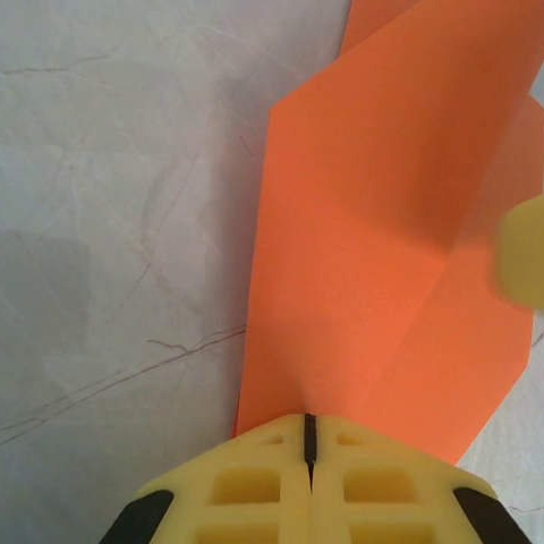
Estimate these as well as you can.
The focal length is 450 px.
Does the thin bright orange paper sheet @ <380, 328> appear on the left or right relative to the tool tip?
right

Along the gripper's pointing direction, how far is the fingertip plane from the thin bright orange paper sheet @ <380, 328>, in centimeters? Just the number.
2.3

